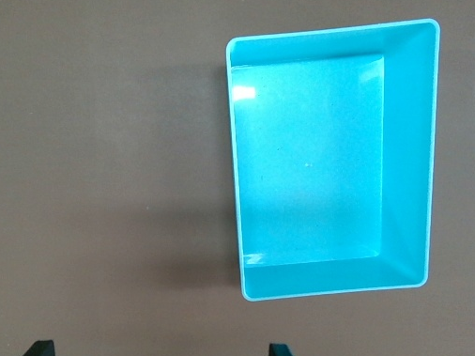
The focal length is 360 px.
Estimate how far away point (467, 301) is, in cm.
57.2
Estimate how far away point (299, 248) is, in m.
0.556
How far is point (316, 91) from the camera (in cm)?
51.1
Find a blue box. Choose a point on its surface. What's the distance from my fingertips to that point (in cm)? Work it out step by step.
Where the fingertips would meet: at (165, 352), depth ~ 16.4 cm
Blue box: at (333, 106), depth ~ 51.5 cm
Ahead = object depth - fingertip depth = 51.5 - 16.4 = 35.1 cm
Right of the fingertips ~ 21.7 cm
Down from the fingertips ~ -22.2 cm
Total distance = sqrt(ahead**2 + right**2 + down**2) = sqrt(35.1**2 + 21.7**2 + (-22.2)**2) = 46.9 cm
